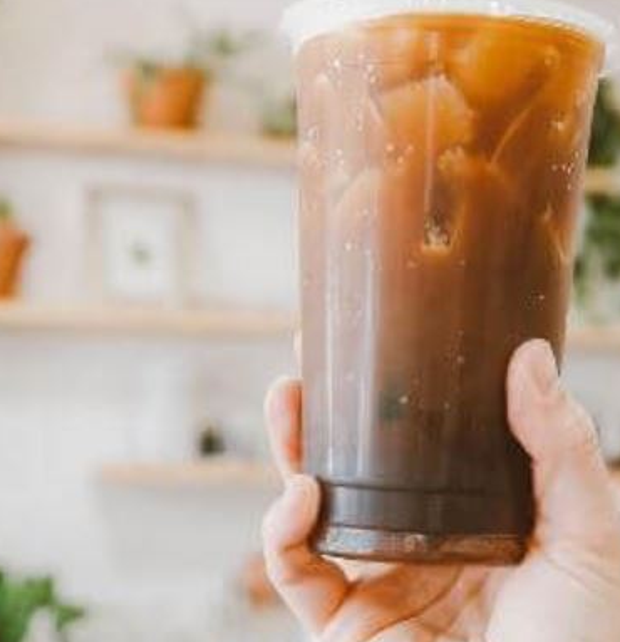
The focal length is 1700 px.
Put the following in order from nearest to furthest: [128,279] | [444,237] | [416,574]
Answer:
[444,237] < [416,574] < [128,279]

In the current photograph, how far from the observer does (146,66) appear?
4258mm

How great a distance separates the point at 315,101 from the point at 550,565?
0.35 meters

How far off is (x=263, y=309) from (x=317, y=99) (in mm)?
3349

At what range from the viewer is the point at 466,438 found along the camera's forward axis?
1.09 metres

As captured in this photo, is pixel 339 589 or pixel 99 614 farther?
pixel 99 614

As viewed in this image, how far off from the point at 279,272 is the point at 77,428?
0.68m

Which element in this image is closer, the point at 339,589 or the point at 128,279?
the point at 339,589

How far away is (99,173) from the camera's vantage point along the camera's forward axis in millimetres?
4410

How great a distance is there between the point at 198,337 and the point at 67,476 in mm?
493

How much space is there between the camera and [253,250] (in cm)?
455

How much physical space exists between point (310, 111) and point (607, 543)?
35 cm

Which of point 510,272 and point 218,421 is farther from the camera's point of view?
point 218,421

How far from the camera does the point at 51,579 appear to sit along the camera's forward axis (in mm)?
3455

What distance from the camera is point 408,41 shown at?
110 centimetres

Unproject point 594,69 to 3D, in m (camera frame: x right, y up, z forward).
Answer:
(0.20, 0.17, 1.17)

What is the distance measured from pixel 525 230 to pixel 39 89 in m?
3.42

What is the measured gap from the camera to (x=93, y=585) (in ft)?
14.3

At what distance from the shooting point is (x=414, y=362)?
109cm

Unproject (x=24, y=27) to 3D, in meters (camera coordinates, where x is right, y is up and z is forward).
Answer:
(-0.73, 0.75, 4.36)

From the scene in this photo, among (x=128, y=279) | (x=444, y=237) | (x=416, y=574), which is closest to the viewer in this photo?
(x=444, y=237)

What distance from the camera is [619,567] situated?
1143 millimetres

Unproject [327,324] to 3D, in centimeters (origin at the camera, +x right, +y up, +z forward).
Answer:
(1, 0, 115)
